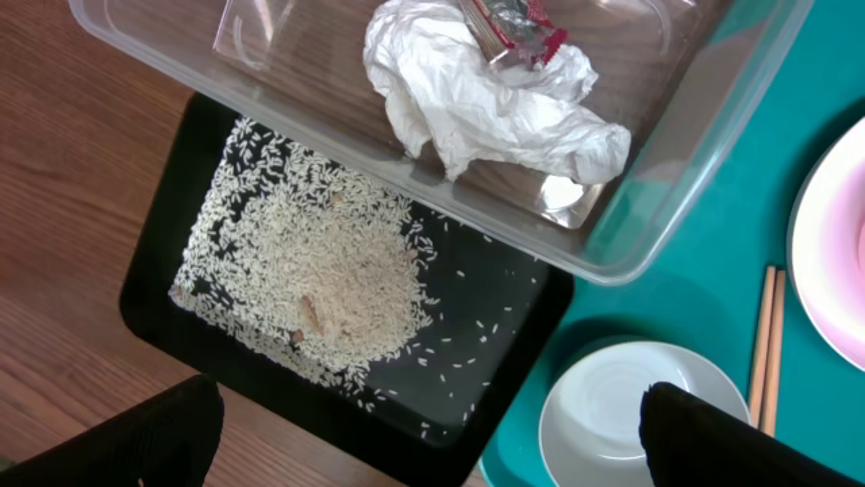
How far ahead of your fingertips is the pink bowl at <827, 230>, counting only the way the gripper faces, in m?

approximately 0.169m

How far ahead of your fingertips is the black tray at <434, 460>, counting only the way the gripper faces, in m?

approximately 0.150m

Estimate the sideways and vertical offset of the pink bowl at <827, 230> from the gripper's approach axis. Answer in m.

right: 0.237m; down: 0.035m

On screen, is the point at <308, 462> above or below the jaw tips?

below

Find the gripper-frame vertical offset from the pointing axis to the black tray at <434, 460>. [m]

down: 0.214m

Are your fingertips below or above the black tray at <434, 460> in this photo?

above

